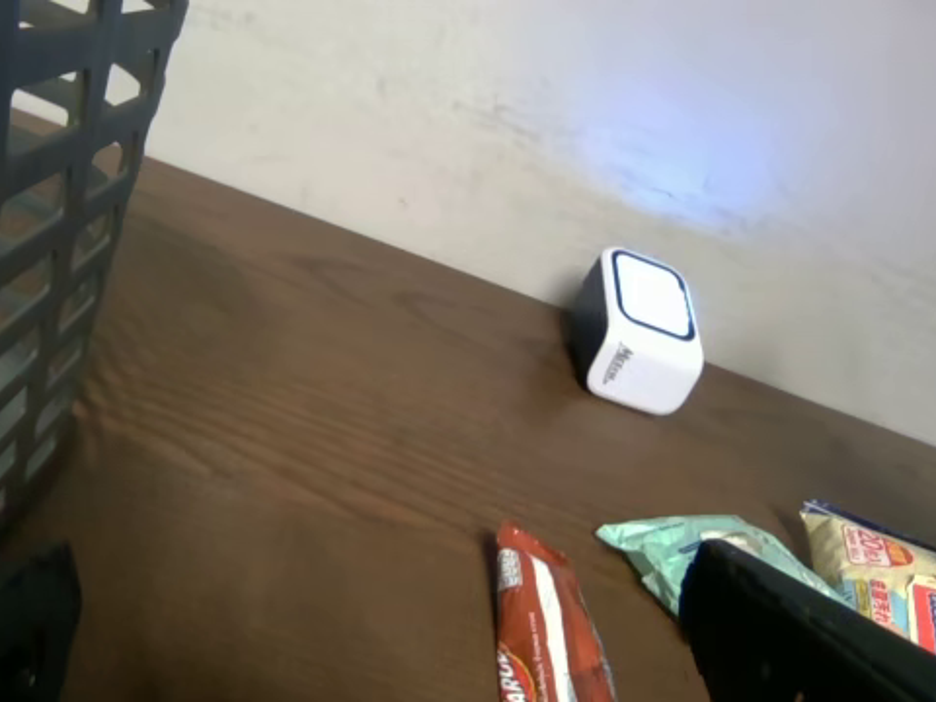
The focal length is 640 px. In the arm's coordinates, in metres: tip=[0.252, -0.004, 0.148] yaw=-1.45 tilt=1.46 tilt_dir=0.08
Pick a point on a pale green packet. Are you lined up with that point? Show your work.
Pale green packet: pixel (660, 543)
Spot straight below the gripper: below the image
Gap right in the image: about 0.224 m
Gap up in the image: about 0.182 m
Image right, in the arm's axes = (cos(yaw), sin(yaw)) = (cos(-1.45), sin(-1.45)) = (0.121, -0.993)
Image up, in the arm's axes = (-sin(yaw), cos(yaw)) = (0.993, 0.121)
Move = gap right * image right + gap up * image up = 0.224 * (0.121, -0.993) + 0.182 * (0.993, 0.121) = (0.208, -0.200) m
Goal = tip + move = (0.252, -0.004) + (0.208, -0.200) = (0.460, -0.204) m
Distance to move = sqrt(0.208^2 + (-0.200)^2) = 0.289 m
Lined up (within 0.02 m)? 0.289 >= 0.02, so no
